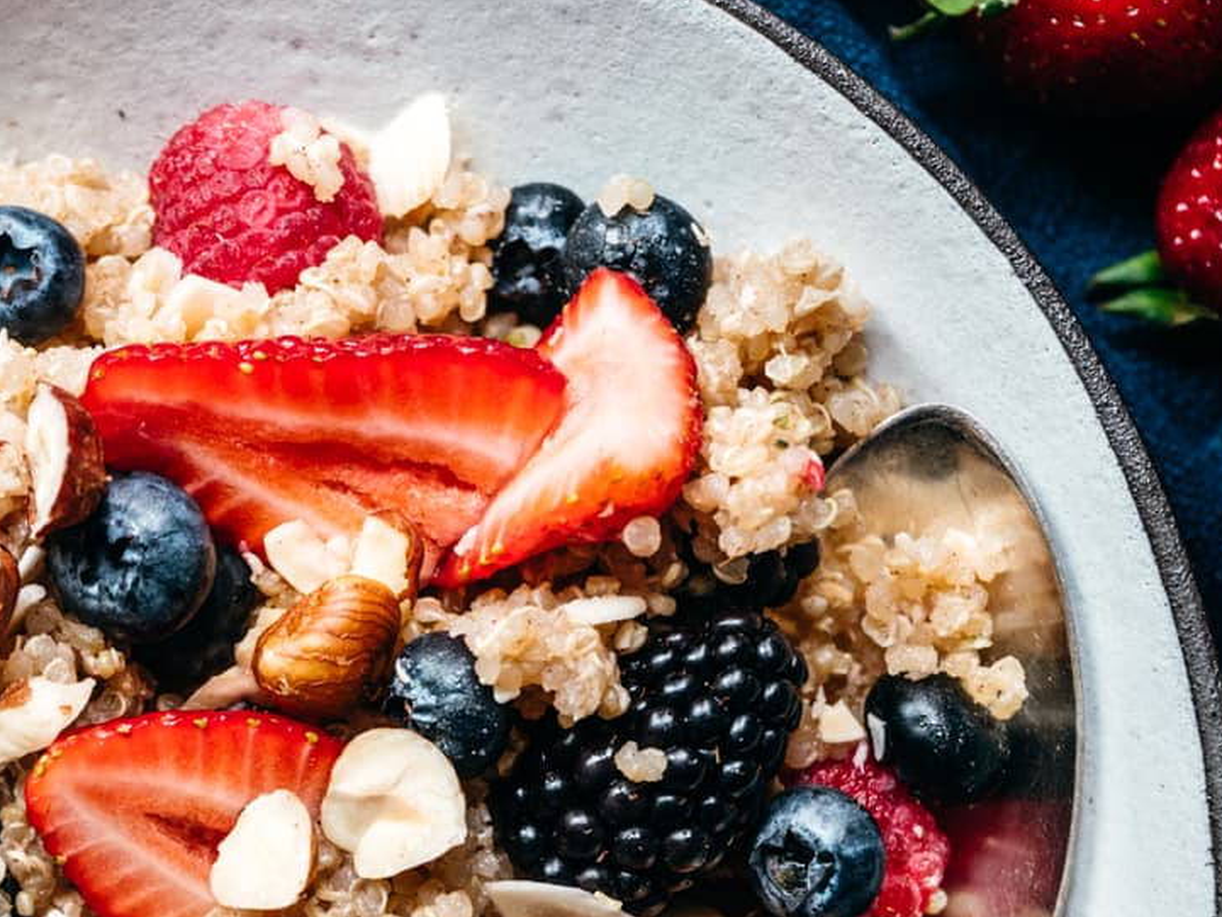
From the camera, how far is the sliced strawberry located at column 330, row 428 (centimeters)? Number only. 31
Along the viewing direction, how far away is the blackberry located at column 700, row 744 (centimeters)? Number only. 30
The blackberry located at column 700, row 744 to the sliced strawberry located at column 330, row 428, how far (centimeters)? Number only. 5
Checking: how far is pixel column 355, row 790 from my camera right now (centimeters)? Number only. 30
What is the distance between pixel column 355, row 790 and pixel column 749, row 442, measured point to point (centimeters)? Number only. 5
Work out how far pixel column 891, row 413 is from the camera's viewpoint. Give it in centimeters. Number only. 33
